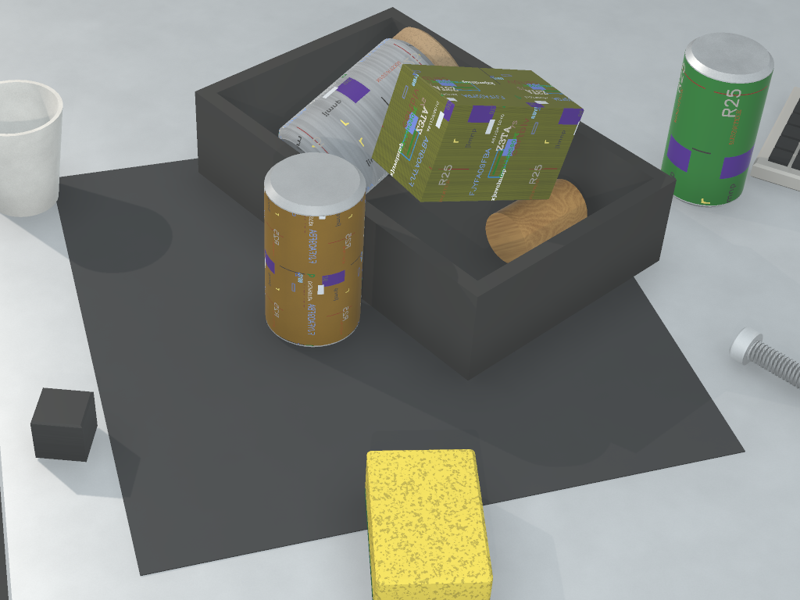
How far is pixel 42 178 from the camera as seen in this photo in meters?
1.10

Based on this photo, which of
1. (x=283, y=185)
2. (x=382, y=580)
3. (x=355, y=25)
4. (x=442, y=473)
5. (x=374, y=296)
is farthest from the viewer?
(x=355, y=25)

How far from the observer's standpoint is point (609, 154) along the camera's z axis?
3.599 feet

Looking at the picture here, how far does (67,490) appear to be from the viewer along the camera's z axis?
92.7 cm

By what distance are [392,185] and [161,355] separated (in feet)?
0.82

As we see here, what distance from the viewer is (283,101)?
1183mm

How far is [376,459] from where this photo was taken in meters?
0.91

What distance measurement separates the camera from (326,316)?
1.01 meters

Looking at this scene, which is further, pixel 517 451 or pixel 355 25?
pixel 355 25

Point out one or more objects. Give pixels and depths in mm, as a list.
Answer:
- box [475,133]: 1018 mm
- can [313,248]: 970 mm

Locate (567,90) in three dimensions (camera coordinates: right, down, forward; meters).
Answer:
(0.143, -0.179, 1.291)

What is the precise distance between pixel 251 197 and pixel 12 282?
18.6 centimetres

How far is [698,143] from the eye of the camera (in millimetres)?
1137

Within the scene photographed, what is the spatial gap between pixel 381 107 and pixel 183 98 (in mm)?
240

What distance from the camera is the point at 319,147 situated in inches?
41.97

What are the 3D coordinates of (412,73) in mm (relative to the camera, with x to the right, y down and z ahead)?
(9, -153, 1023)

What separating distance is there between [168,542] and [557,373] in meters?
0.29

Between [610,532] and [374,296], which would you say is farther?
[374,296]
